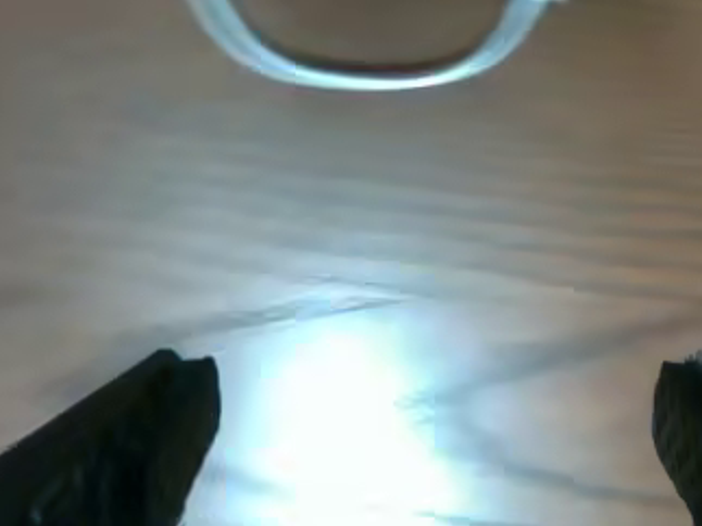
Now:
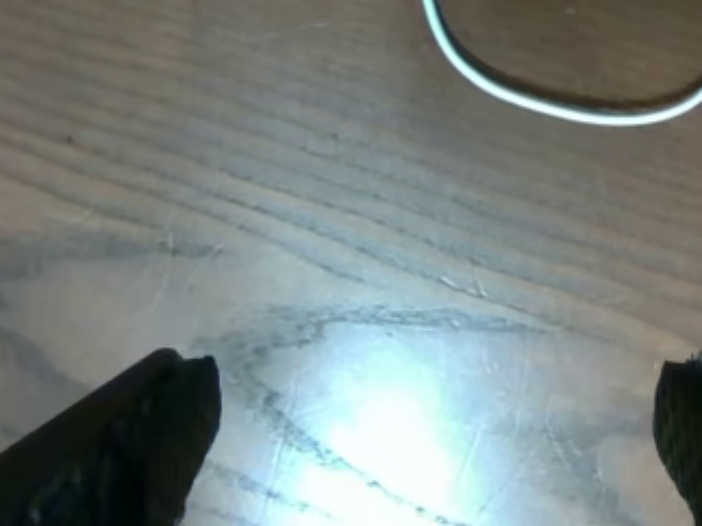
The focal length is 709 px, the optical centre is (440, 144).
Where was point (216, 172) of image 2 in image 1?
[29, 209]
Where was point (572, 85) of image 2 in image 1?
[379, 55]
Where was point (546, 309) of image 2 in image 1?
[399, 279]
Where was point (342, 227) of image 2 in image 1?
[175, 239]
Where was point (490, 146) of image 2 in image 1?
[309, 130]
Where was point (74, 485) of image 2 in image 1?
on the gripper
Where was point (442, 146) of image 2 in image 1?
[260, 139]
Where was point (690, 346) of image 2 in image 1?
[544, 286]
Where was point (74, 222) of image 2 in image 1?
out of view
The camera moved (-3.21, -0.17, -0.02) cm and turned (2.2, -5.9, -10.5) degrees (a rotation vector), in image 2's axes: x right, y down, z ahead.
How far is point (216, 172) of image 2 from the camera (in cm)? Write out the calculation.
Same point in image 1: (29, 209)
Lens distortion: small
With the camera's turn undone = (29, 209) rotated by (-2.2, 5.9, 10.5) degrees = (113, 166)
Disparity in x = 113 - 216 = -103 px
Pixels from centre = 113 - 440 = -327 px
Depth = (focal length × move right - pixels from centre × move ahead) / disparity = (709 × (-3.21) - (-327) × (-0.02)) / (-103) = (-2275.89 - 6.54) / (-103) = -2282.43 / (-103) = 22.2 cm
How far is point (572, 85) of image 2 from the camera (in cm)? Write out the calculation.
Same point in image 1: (379, 55)
Lens distortion: small
With the camera's turn undone = (379, 55) rotated by (-2.2, 5.9, 10.5) degrees = (466, 80)
Disparity in x = 466 - 572 = -106 px
Pixels from centre = 466 - 440 = 26 px
Depth = (focal length × move right - pixels from centre × move ahead) / disparity = (709 × (-3.21) - 26 × (-0.02)) / (-106) = (-2275.89 - (-0.52)) / (-106) = -2275.37 / (-106) = 21.5 cm
